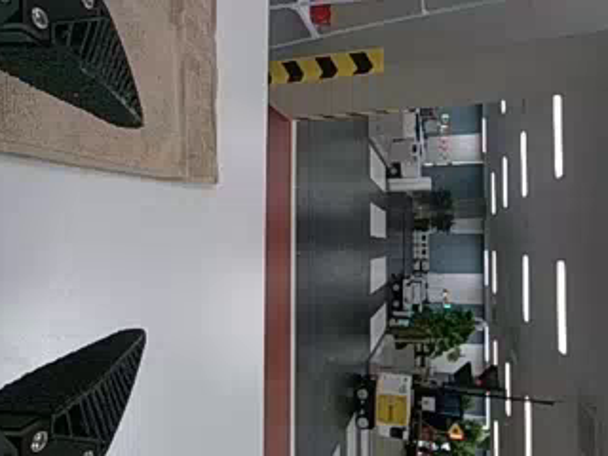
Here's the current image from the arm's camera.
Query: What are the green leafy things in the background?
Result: Plants
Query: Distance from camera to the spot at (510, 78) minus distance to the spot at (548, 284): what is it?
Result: roughly -4.10 meters
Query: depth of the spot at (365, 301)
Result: roughly 6.18 meters
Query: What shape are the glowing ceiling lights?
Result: Long, thin strips
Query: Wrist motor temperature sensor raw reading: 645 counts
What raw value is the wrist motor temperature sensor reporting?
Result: The wrist motor temperature sensor is reporting 645 counts.
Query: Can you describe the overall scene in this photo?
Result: A white surface with a piece of beige cloth on it is seen up close, with two black gripper fingers reaching in from the edge. Beyond it is a large indoor space with a dark floor, plants, equipment and rows of bright ceiling lights. The whole view appears turned on its side.
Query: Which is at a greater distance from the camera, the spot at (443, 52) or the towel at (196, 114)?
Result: the spot at (443, 52)
